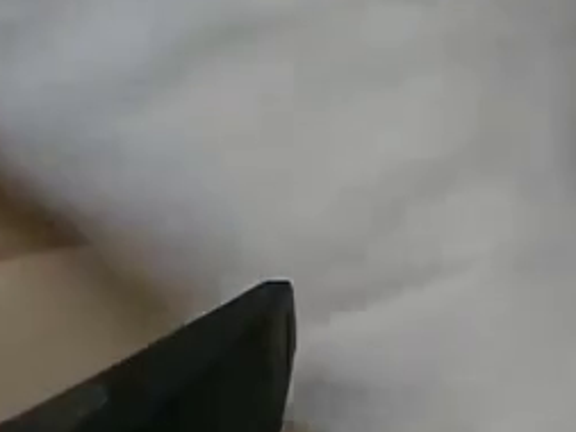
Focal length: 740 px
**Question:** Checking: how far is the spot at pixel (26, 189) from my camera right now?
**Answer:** 14.2 centimetres

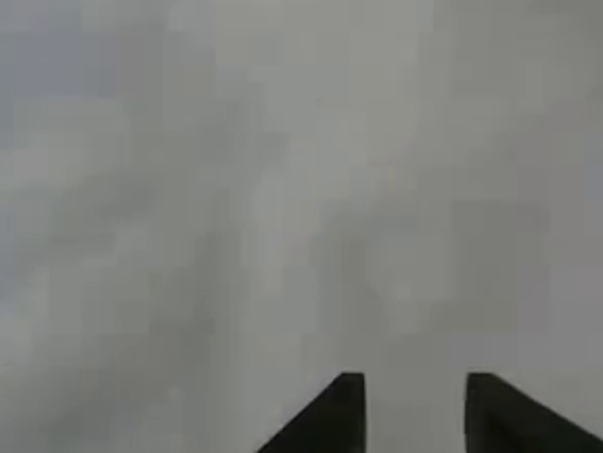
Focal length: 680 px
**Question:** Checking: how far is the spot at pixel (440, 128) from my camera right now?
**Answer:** 20.8 centimetres

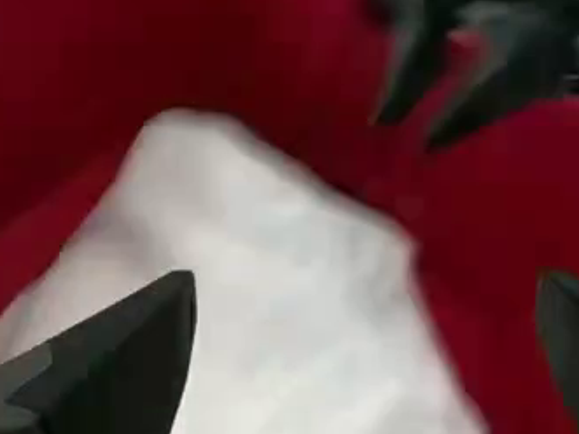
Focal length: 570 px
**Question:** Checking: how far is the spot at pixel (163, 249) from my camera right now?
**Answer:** 32.4 centimetres

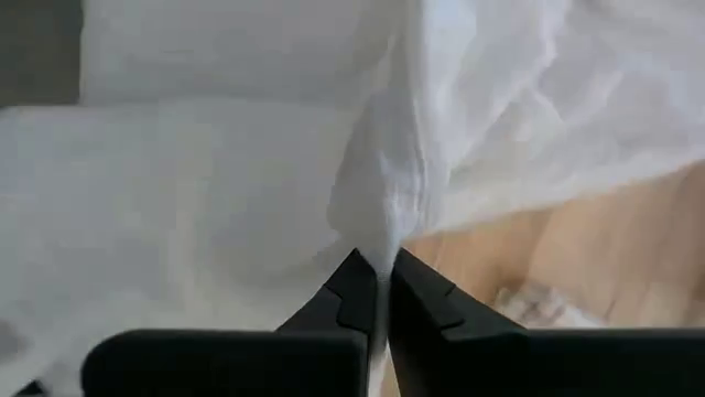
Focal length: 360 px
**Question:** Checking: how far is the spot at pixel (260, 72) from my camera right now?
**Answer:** 19.1 centimetres

